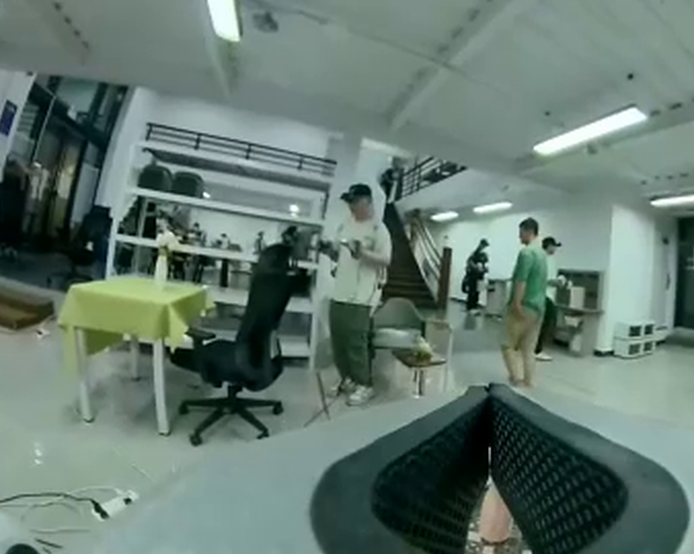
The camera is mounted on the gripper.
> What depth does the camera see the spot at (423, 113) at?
Close to 319.0 centimeters.
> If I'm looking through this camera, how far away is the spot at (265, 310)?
That's 179.1 centimeters.
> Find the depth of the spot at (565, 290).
Estimated at 389.6 centimeters.
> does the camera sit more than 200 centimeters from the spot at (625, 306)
yes
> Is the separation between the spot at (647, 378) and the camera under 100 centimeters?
no
